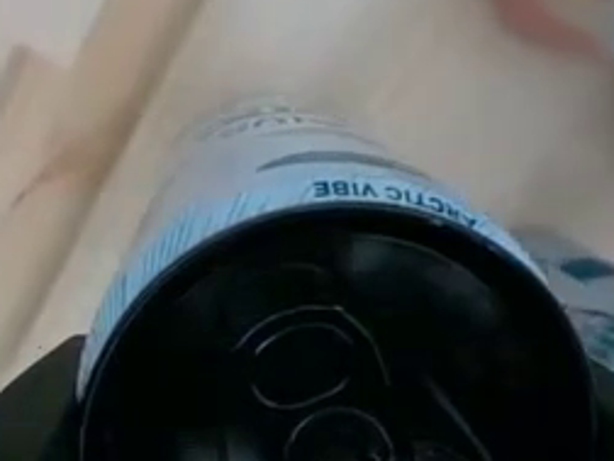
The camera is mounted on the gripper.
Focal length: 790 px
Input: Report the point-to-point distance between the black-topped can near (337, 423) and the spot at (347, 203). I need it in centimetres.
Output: 2.4 centimeters
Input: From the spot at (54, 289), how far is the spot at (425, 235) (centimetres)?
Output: 24.0 centimeters
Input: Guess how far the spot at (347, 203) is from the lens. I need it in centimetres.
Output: 7.8 centimeters
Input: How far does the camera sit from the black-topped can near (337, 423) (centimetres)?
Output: 8.4 centimeters
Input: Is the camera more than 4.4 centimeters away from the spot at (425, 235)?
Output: Yes
